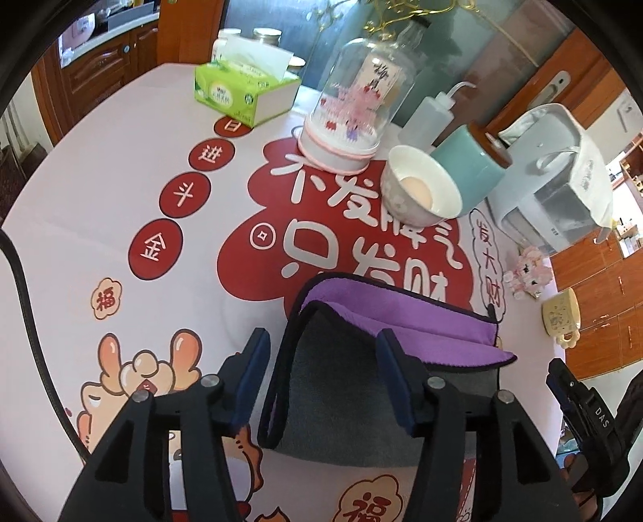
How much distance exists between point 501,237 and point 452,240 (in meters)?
0.19

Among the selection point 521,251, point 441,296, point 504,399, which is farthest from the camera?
point 521,251

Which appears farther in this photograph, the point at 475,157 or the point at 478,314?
the point at 478,314

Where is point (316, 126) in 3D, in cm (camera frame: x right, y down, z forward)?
(-0.5, -17.7, 26.4)

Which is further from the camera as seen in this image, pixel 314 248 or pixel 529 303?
pixel 529 303

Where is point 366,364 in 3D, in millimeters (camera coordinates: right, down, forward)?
(41, 81, 204)

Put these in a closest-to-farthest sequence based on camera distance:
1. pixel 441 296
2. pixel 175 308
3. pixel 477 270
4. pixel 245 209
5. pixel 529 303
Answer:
pixel 175 308 < pixel 245 209 < pixel 441 296 < pixel 477 270 < pixel 529 303

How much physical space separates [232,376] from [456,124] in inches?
22.64

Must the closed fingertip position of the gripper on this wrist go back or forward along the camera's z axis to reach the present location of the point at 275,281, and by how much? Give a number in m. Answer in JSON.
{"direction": "forward", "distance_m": 0.089}

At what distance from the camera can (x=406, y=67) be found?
0.18m

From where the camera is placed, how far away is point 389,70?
0.19 meters

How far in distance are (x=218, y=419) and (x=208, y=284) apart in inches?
6.05

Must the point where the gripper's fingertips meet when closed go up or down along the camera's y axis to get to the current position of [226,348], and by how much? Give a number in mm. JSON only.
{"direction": "down", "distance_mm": 28}

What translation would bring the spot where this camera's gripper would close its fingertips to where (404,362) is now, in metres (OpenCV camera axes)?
(0.034, 0.002, -0.040)

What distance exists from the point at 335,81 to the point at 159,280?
279mm

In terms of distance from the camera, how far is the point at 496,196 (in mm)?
394

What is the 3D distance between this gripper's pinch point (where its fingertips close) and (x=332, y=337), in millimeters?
77

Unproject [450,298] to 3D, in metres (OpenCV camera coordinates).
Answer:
(0.166, 0.034, 0.284)

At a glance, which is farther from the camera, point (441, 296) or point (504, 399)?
point (441, 296)

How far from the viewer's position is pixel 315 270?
0.24 meters

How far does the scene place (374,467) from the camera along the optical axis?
0.17 metres

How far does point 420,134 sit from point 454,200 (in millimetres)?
167

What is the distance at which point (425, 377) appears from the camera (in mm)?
80

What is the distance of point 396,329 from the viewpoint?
229mm

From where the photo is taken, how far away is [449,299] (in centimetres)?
28.2

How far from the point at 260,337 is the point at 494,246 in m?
0.45

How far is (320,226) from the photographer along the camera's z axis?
10.21 inches
